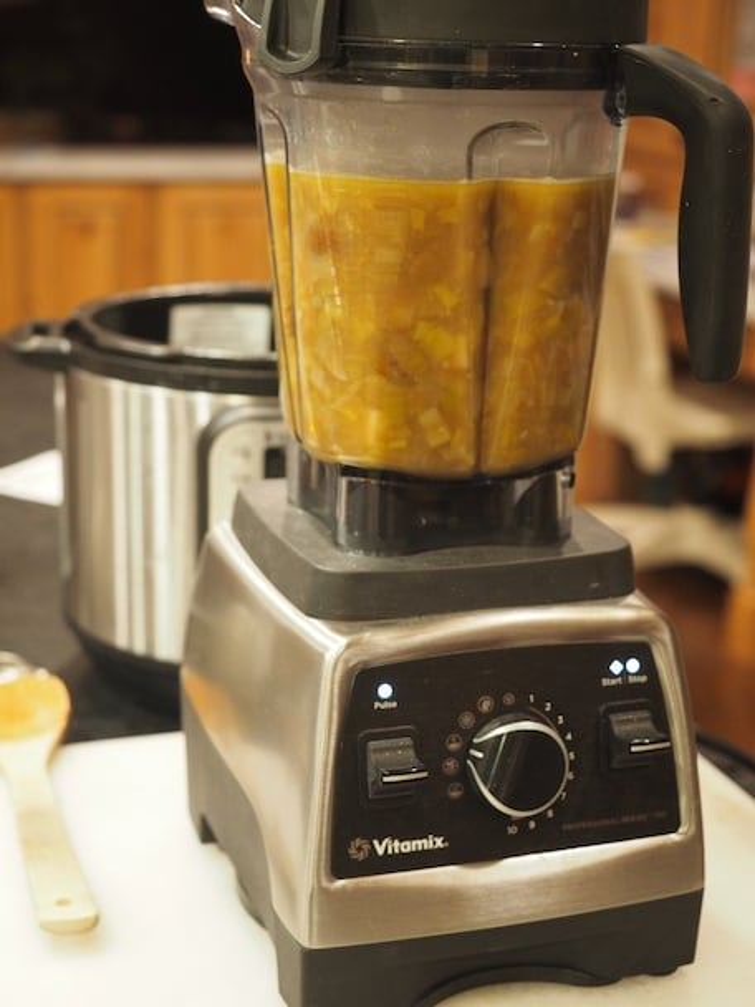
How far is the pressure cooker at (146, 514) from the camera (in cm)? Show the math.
Edges: (91, 302), (175, 707)
Actual size: about 28.8 cm
Size in pixels = sqrt((175 - 91)^2 + (707 - 302)^2) = 414 px
Focal length: about 1390 px
Distance = focal length * actual size / size in pixels = 1390 * 28.8 / 414 = 96.7 cm
